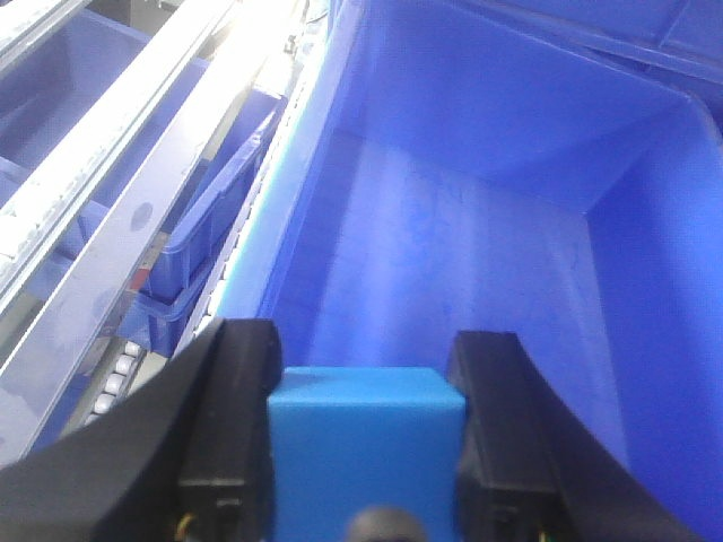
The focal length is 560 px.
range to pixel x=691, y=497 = 0.376 meters.
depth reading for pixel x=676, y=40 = 0.508 meters.
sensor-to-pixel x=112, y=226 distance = 0.432 meters.
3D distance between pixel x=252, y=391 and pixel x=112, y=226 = 0.379 meters.
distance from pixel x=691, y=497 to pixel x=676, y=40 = 0.383 meters.
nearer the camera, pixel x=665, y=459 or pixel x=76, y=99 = Pixel x=665, y=459.
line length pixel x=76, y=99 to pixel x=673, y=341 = 0.965 meters.
